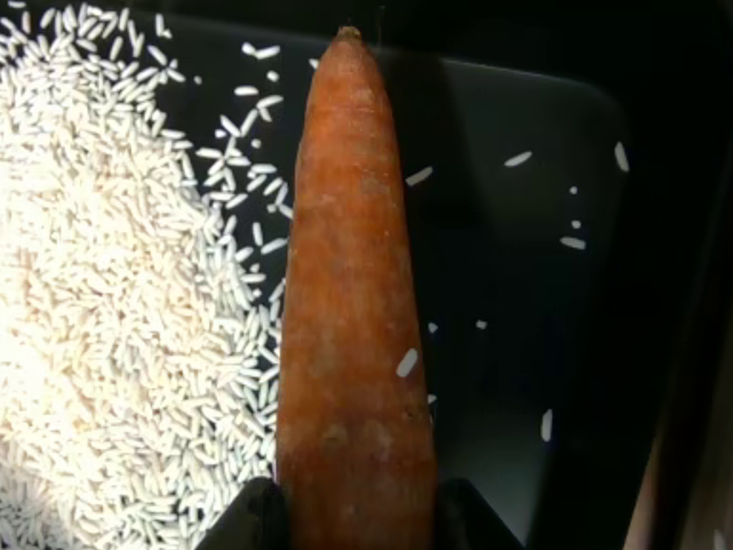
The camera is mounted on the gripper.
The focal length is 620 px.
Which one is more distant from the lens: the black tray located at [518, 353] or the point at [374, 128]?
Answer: The black tray located at [518, 353] lies farther out.
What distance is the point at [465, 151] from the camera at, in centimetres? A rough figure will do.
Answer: 14 cm from the camera.
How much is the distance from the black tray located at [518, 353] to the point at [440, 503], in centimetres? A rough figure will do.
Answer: It's about 6 cm.
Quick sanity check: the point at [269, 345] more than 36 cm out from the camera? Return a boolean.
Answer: False
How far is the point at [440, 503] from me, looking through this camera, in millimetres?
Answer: The depth is 79 mm.
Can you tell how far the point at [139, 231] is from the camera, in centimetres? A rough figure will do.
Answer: I'd say 16 cm.
